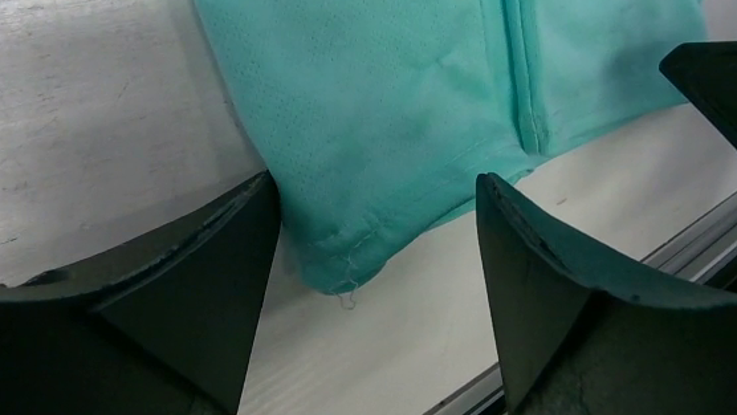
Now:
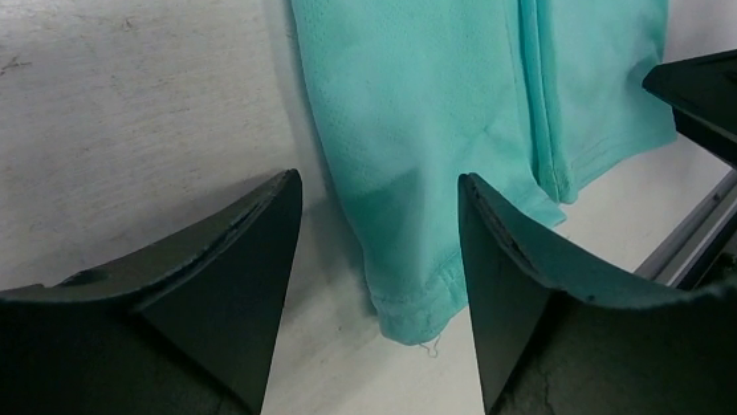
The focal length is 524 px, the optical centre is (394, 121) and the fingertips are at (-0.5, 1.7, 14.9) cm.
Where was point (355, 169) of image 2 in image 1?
[264, 96]
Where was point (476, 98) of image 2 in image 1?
[426, 22]
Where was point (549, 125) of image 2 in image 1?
[527, 62]
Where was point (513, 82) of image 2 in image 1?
[478, 6]
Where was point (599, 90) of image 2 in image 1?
[607, 28]
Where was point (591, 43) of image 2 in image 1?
out of view
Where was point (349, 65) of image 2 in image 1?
out of view
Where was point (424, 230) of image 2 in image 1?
[352, 170]
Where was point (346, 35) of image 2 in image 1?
out of view
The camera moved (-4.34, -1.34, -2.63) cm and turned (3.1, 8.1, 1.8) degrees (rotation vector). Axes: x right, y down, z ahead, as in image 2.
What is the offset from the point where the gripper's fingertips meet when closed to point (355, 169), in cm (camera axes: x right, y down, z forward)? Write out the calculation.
In image 1: (264, 96)
Lens distortion: small
Without the rotation = (264, 96) rotated by (-3.1, -8.1, -1.8) degrees = (182, 129)
Shift in x = 182 - 355 = -173 px
Pixels from centre = 182 - 394 = -212 px
Depth = (focal length · move right - pixels from centre · move ahead) / shift = (524 · (-4.34) - (-212) · (-2.63)) / (-173) = (-2274.16 - 557.56) / (-173) = -2831.72 / (-173) = 16.4 cm
Right of the camera = (x - centre x) · depth / focal length = (355 - 394) · 16.4 / 524 = -1.2 cm
Down from the camera = (y - centre y) · depth / focal length = (169 - 121) · 16.4 / 524 = 1.5 cm
Offset = (right, down, depth) - fingertips = (-1.2, 1.5, 16.4) - (-0.5, 1.7, 14.9) = (-0.7, -0.2, 1.5) cm
If I closed now, would that point be between the fingertips? maybe
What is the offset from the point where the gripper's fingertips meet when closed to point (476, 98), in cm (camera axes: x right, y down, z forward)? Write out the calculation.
In image 1: (426, 22)
Lens distortion: small
Without the rotation = (426, 22) rotated by (-3.1, -8.1, -1.8) degrees = (349, 51)
Shift in x = 349 - 476 = -127 px
Pixels from centre = 349 - 394 = -45 px
Depth = (focal length · move right - pixels from centre · move ahead) / shift = (524 · (-4.34) - (-45) · (-2.63)) / (-127) = (-2274.16 - 118.35) / (-127) = -2392.51 / (-127) = 18.8 cm
Right of the camera = (x - centre x) · depth / focal length = (476 - 394) · 18.8 / 524 = 2.9 cm
Down from the camera = (y - centre y) · depth / focal length = (98 - 121) · 18.8 / 524 = -0.8 cm
Offset = (right, down, depth) - fingertips = (2.9, -0.8, 18.8) - (-0.5, 1.7, 14.9) = (3.4, -2.5, 3.9) cm
If I closed now, would that point be between the fingertips? no
